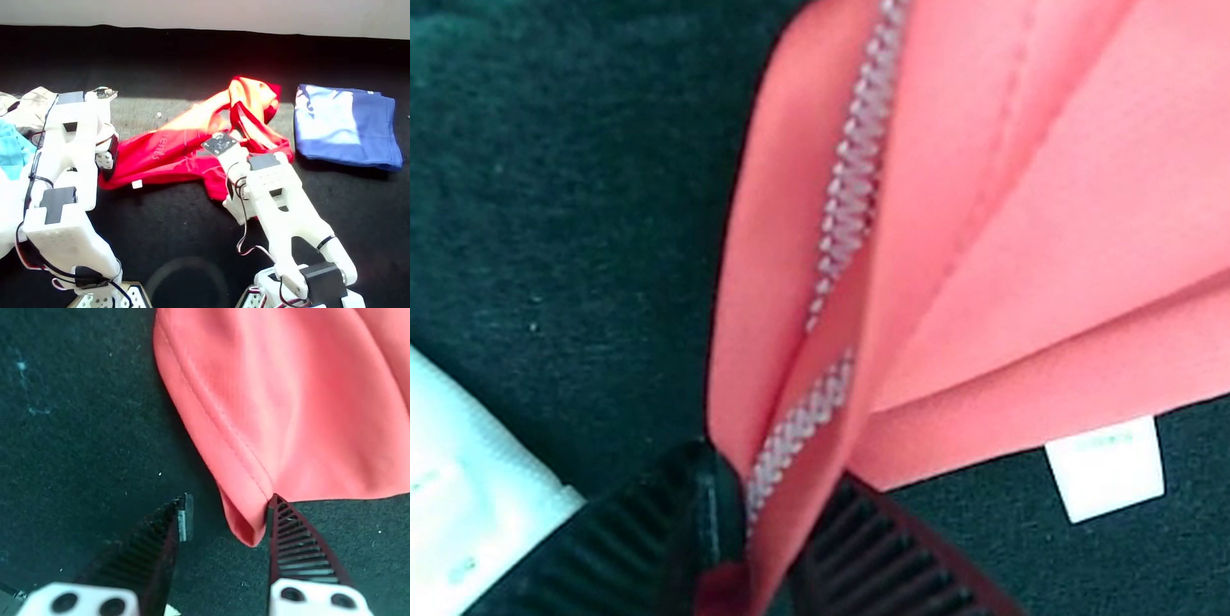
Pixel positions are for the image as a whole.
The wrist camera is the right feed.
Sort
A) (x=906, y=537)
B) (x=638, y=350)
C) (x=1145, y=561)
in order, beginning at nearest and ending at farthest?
1. (x=906, y=537)
2. (x=638, y=350)
3. (x=1145, y=561)

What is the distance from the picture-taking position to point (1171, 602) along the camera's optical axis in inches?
8.52

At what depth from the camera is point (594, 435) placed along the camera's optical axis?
0.524 feet

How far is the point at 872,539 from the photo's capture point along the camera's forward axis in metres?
0.109

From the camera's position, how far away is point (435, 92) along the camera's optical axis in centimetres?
12.0

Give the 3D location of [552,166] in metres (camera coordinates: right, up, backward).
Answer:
(-0.038, 0.020, -0.128)

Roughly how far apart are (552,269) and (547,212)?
10 mm

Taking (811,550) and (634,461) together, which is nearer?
(811,550)

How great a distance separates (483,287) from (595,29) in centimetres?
4.6

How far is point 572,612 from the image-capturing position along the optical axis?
0.308 feet

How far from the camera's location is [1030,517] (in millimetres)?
192

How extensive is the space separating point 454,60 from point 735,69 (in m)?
0.036

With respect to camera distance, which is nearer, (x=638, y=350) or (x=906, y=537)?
(x=906, y=537)

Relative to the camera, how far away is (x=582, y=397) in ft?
0.506

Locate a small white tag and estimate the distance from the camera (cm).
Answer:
[1101,467], 18.4 cm

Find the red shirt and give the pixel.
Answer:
(1105, 165)

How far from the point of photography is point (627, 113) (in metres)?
0.124

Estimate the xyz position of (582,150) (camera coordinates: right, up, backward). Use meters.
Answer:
(-0.033, 0.022, -0.127)
